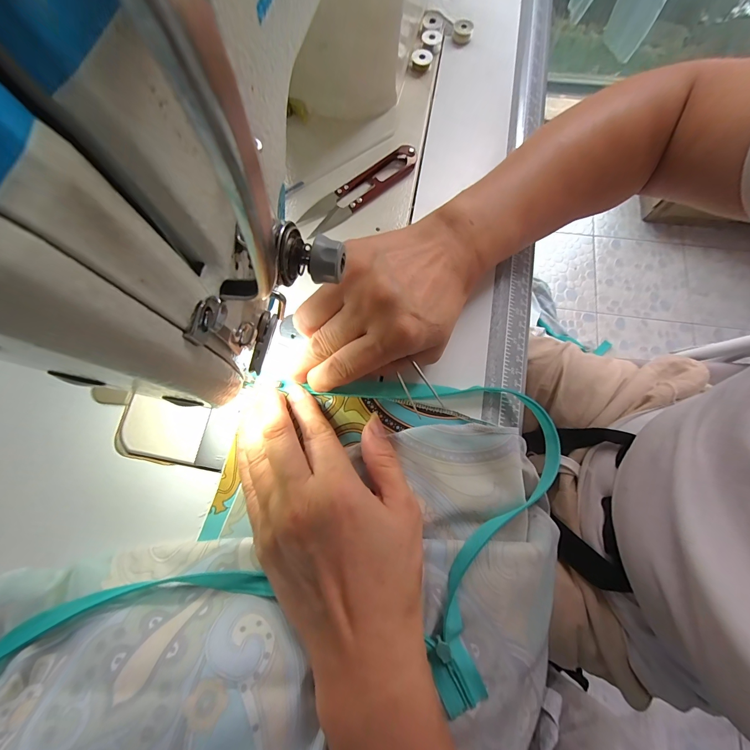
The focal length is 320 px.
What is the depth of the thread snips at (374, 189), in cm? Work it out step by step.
Edges: (300, 226), (415, 147)
True size ≈ 12.0 cm
Apparent size = √((415 - 300)² + (226 - 147)²) = 140 px
Depth = focal length × true size / apparent size = 320 × 12.0 / 140 = 27.4 cm
